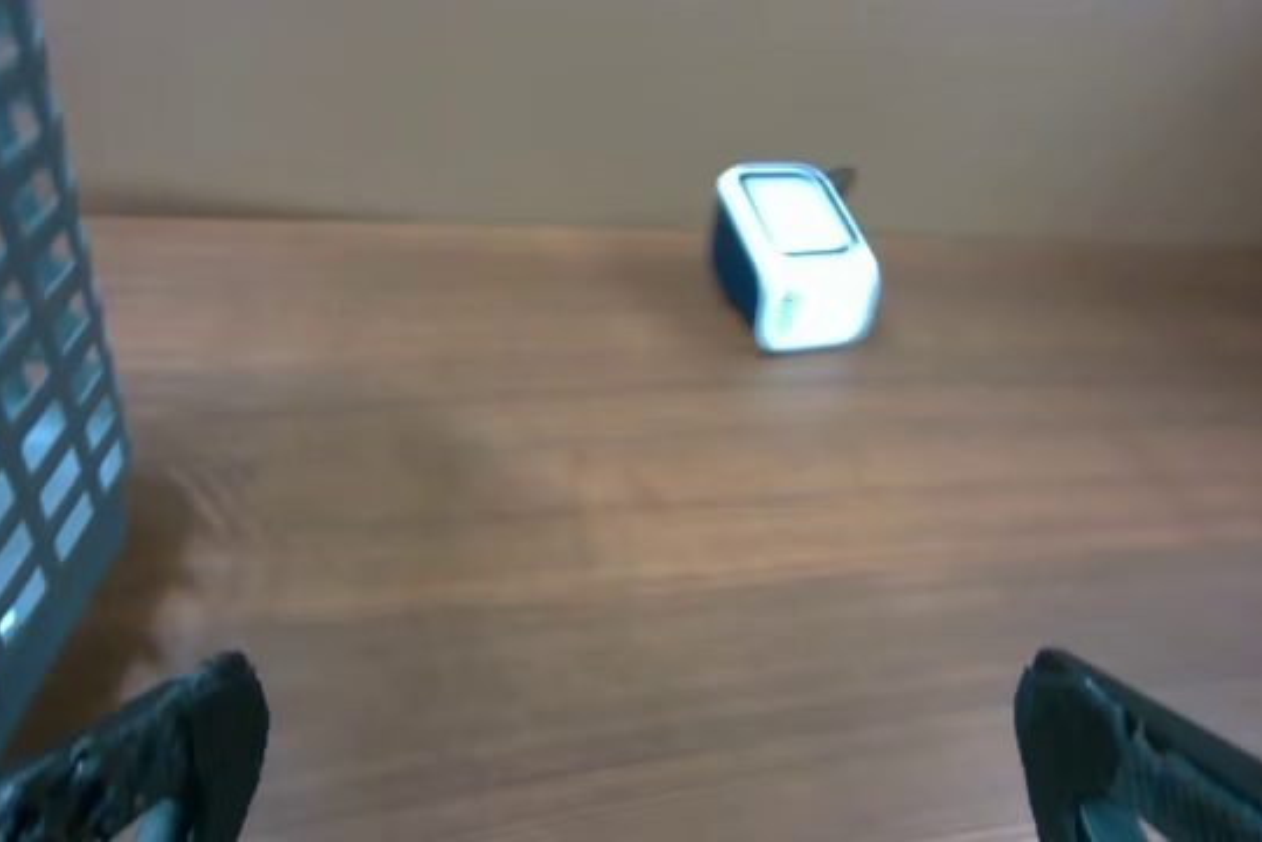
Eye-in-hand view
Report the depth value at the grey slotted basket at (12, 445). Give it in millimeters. Approximately 238 mm.
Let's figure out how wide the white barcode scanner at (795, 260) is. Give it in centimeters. Approximately 10.7 cm.
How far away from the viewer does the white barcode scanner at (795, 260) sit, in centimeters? Approximately 50.8 cm.
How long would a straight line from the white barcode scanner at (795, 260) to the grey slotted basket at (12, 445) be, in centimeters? Approximately 42.1 cm.
